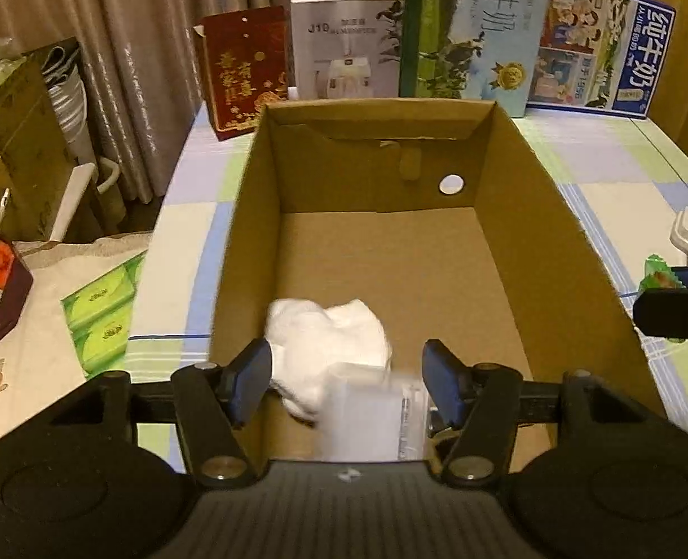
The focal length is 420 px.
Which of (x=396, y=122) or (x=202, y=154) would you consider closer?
(x=396, y=122)

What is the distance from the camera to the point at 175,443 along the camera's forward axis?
0.27 metres

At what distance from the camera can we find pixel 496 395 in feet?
0.29

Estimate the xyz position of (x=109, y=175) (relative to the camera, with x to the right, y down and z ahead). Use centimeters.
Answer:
(-88.0, -37.3, 136.3)

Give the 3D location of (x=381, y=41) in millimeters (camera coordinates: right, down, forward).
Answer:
(45, -285, 448)

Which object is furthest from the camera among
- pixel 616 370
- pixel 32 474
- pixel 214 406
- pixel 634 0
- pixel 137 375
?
pixel 634 0

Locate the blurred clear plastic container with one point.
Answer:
(370, 418)

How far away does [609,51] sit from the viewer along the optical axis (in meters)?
0.49

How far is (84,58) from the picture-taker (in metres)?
1.08

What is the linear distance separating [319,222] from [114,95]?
1272 millimetres

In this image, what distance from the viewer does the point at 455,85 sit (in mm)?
507

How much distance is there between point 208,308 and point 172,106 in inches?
52.10

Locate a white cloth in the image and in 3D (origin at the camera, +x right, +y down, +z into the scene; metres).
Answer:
(328, 339), at (-0.010, 0.038, 0.268)

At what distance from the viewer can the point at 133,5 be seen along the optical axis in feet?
3.42

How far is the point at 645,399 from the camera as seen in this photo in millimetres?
163

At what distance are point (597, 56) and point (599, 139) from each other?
0.14 meters

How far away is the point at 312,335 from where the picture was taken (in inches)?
10.64

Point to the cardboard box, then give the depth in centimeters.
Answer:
(545, 203), 27.1 centimeters

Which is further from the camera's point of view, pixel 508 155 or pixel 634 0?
pixel 634 0

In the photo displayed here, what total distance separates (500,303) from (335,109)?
0.22 m
